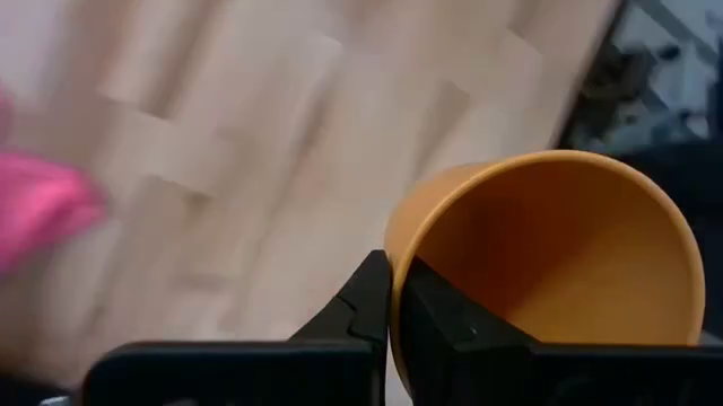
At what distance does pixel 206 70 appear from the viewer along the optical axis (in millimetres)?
274

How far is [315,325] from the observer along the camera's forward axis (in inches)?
2.49

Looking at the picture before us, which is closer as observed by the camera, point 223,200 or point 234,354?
point 234,354

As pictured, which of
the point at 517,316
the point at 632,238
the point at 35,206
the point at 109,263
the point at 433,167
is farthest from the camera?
the point at 433,167

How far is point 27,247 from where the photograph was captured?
0.24m

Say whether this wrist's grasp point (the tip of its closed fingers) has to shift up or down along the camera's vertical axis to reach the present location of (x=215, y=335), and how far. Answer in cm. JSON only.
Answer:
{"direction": "down", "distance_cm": 8.9}

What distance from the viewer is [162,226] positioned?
0.28m

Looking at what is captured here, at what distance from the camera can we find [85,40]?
24.9cm

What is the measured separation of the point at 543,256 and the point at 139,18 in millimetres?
299

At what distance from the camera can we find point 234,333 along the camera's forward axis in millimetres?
308

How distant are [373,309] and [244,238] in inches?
9.90

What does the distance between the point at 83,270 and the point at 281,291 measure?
148 millimetres

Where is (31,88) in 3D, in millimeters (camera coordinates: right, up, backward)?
(-223, 79, -243)

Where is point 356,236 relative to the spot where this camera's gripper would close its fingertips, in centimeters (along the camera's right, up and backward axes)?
(-1.7, -0.8, -21.9)

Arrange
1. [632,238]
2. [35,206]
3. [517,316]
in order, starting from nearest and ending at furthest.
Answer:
[632,238], [517,316], [35,206]

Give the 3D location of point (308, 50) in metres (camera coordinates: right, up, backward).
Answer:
(-0.044, 0.126, -0.295)

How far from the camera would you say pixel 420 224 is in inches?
3.28

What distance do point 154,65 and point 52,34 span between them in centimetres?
6.2

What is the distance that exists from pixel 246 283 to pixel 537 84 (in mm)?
335

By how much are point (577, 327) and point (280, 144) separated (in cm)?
24.3

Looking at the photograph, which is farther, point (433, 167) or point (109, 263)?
point (433, 167)

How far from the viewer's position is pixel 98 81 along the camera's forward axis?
25.5 cm

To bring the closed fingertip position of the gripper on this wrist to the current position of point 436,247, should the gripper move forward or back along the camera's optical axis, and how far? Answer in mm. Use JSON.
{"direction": "forward", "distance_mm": 35}

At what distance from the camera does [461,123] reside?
345 mm

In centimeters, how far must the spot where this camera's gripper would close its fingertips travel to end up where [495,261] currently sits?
5.4

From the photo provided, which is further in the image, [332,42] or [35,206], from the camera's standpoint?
[332,42]

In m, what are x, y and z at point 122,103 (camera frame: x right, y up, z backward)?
(-0.174, 0.074, -0.261)
